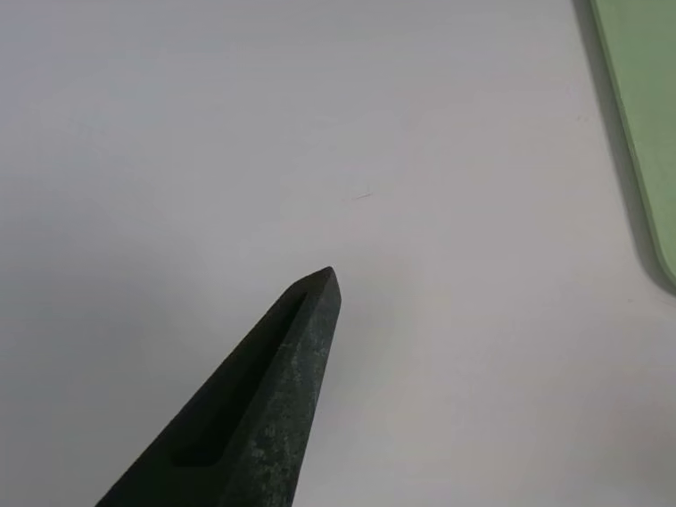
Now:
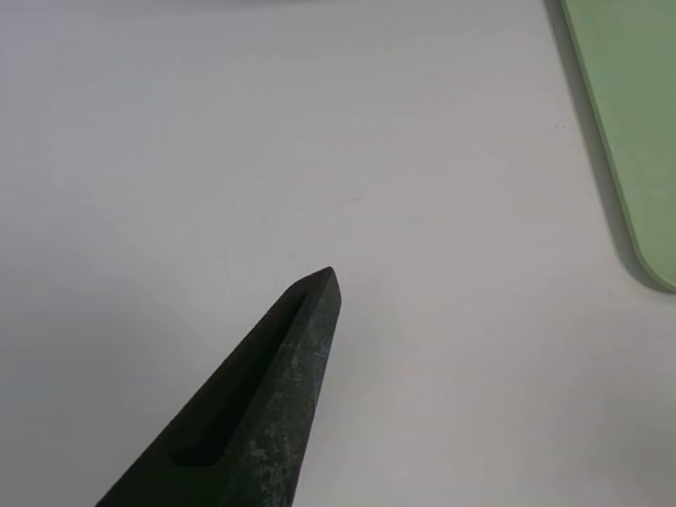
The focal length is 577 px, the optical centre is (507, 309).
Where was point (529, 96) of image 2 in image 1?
[550, 87]
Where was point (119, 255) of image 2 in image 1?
[126, 247]
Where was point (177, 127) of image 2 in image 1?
[185, 113]
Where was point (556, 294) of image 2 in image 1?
[572, 297]
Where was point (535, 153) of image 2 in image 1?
[555, 147]
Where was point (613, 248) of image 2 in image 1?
[633, 250]
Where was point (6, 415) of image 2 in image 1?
[13, 407]
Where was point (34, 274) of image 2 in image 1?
[40, 264]
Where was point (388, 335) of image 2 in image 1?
[397, 335]
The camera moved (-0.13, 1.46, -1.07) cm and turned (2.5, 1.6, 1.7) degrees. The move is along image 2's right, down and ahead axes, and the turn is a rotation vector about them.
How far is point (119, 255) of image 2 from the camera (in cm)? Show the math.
In image 1: (126, 247)
Lens distortion: small
With the camera's turn undone = (126, 247) rotated by (-2.5, -1.6, -1.7) degrees = (102, 283)
Shift in y = 283 - 255 = 28 px
Pixels from centre = 283 - 309 = -26 px
Depth = (focal length × move down - pixels from centre × move ahead) / shift = (577 × 1.46 - (-26) × (-1.07)) / 28 = (842.42 - 27.82) / 28 = 814.6 / 28 = 29.1 cm
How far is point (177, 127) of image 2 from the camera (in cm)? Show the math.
In image 1: (185, 113)
Lens distortion: small
With the camera's turn undone = (185, 113) rotated by (-2.5, -1.6, -1.7) degrees = (163, 148)
Shift in y = 148 - 127 = 21 px
Pixels from centre = 148 - 309 = -161 px
Depth = (focal length × move down - pixels from centre × move ahead) / shift = (577 × 1.46 - (-161) × (-1.07)) / 21 = (842.42 - 172.27) / 21 = 670.15 / 21 = 31.9 cm
